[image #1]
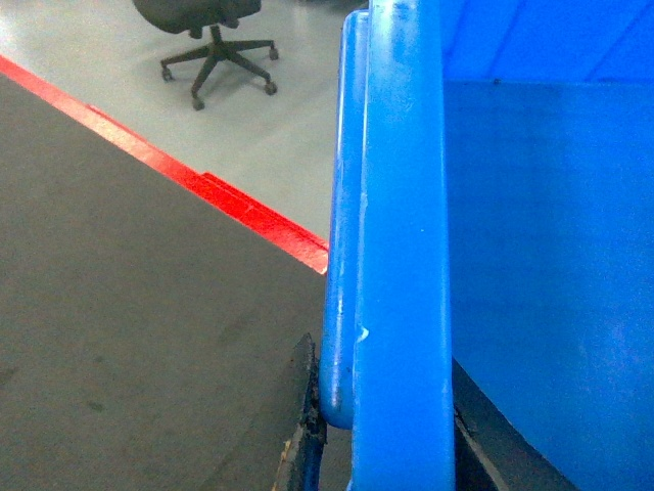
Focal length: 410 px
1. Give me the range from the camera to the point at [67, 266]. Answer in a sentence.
The distance between the lens and the point at [67, 266] is 44.9 centimetres.
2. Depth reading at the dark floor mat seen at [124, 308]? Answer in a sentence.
The scene depth at the dark floor mat seen at [124, 308] is 40.9 centimetres.
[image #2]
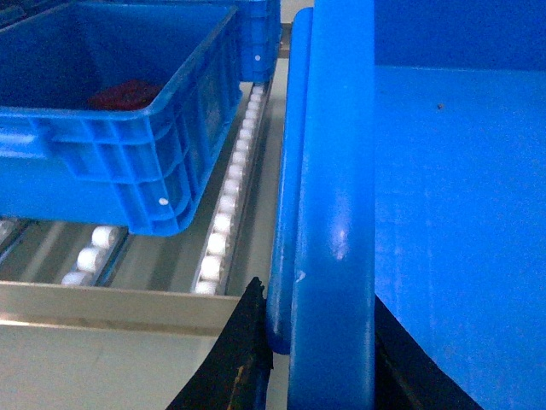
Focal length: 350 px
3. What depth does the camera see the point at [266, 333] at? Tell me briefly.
The point at [266, 333] is at a depth of 8.2 centimetres.
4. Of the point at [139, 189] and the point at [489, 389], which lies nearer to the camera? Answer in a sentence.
The point at [139, 189] and the point at [489, 389] differ in depth, and the closer of them is the point at [489, 389].
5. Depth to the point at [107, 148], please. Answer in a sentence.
The estimated depth of the point at [107, 148] from the camera is 33.3 centimetres.
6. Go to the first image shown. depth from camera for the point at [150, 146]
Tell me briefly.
The point at [150, 146] sits 58.5 centimetres from the camera.
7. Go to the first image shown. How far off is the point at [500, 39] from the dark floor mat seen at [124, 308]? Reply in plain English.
Straight-line distance, the dark floor mat seen at [124, 308] to the point at [500, 39]: 39.6 centimetres.
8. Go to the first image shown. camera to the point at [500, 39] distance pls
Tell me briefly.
The point at [500, 39] is at a depth of 24.1 centimetres.
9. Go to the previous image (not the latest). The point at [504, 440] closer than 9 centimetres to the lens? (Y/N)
Y
